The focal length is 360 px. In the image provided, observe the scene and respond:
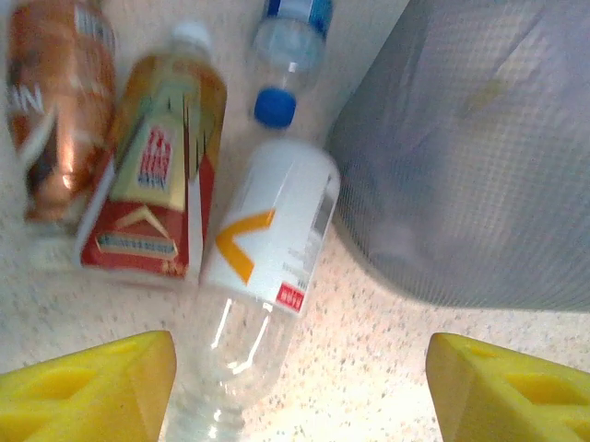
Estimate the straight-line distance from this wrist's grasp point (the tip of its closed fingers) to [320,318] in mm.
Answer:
174

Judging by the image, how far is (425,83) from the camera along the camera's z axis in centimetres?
16.7

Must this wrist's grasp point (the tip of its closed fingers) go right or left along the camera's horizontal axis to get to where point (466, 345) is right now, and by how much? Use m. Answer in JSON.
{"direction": "right", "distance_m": 0.037}

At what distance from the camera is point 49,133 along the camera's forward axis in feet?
0.652

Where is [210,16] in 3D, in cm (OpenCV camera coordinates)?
(-7.3, -17.8, 30.9)

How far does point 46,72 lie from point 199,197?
0.362 feet

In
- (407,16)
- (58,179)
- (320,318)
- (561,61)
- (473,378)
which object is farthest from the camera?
(320,318)

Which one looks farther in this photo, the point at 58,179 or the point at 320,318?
the point at 320,318

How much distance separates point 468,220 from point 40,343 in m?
0.250

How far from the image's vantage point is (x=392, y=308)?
280 millimetres

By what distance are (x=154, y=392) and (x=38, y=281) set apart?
18.7 centimetres

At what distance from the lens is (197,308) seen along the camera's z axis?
0.730 ft

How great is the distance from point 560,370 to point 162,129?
0.202 meters

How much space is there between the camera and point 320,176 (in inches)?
8.69

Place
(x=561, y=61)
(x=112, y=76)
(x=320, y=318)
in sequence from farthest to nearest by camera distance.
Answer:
(x=320, y=318)
(x=112, y=76)
(x=561, y=61)

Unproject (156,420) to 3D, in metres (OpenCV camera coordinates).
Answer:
(-0.033, 0.047, 0.084)

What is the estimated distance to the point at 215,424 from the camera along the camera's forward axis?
22.4 cm

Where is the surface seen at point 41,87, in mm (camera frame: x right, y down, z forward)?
(-141, -74, 198)

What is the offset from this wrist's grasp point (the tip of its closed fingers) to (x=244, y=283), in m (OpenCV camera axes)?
(-0.028, -0.001, 0.099)

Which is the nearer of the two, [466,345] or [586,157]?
[466,345]

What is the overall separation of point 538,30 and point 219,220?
210mm

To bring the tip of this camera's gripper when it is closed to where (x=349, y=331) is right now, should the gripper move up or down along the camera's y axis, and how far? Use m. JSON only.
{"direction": "down", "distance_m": 0.048}

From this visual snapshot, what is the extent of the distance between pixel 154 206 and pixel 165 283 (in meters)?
0.041

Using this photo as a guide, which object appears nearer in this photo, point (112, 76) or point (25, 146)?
point (25, 146)

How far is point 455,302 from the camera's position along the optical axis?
23.4cm

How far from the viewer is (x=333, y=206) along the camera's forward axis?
0.228m

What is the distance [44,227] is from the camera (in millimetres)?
200
